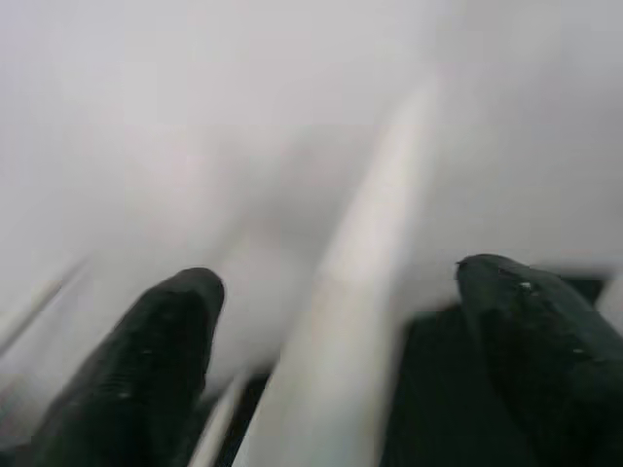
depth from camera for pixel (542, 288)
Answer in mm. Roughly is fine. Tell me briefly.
Looks like 72 mm.
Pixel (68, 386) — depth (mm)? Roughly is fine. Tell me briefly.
Approximately 61 mm.
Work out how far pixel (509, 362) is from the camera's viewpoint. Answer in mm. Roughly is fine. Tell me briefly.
Approximately 75 mm.
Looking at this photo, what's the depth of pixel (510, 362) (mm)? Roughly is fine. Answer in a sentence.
It's about 75 mm away.
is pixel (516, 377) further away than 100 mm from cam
no
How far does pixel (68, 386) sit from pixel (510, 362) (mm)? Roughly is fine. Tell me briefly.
Straight line: 76 mm.
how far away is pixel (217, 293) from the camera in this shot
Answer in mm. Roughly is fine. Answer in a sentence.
That's 99 mm.
